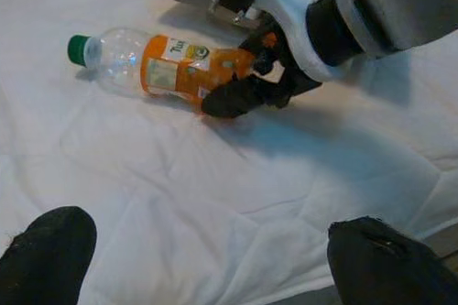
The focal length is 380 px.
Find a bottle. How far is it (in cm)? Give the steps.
Pixel: (133, 61)
Opposite edges: (153, 94), (164, 36)
Apparent size = √((164 − 153)² + (94 − 36)²) = 59 px
Physical size ≈ 5.2 cm
Distance = focal length × physical size ÷ apparent size = 380 × 5.2 ÷ 59 = 33.5 cm
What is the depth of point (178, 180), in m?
0.330
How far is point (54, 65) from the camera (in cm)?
40.8
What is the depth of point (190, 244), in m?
0.313
